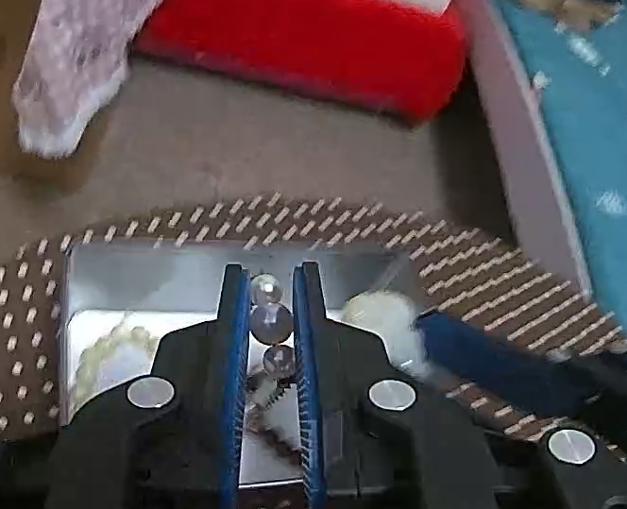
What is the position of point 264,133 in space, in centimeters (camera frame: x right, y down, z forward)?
(-11.3, -28.0, 134.0)

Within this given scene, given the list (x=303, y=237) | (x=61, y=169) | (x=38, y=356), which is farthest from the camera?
(x=61, y=169)

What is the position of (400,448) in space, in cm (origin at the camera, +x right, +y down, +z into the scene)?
(1.2, 2.6, 7.5)

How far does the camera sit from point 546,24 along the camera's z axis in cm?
120.2

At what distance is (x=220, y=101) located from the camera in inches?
52.97

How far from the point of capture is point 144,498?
69mm

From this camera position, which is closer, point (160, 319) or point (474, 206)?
point (160, 319)

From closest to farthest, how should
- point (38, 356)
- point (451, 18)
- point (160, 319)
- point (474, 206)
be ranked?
point (38, 356) < point (160, 319) < point (451, 18) < point (474, 206)

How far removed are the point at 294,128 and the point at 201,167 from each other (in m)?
0.269

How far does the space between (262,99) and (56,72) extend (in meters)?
0.785

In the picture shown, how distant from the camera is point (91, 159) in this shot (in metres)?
1.119

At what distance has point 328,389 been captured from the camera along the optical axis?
85 millimetres

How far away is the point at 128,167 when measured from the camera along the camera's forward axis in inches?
46.04

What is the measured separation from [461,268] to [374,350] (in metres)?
0.265

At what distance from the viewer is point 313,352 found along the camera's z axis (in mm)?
94

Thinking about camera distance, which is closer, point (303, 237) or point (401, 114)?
point (303, 237)

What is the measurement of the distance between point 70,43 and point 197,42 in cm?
63.1

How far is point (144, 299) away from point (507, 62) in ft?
3.614

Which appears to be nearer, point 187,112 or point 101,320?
point 101,320

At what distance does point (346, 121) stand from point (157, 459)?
4.678 feet

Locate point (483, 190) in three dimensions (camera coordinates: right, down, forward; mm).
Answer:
(443, -155, 1471)

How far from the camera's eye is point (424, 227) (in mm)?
358

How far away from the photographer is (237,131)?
1312mm
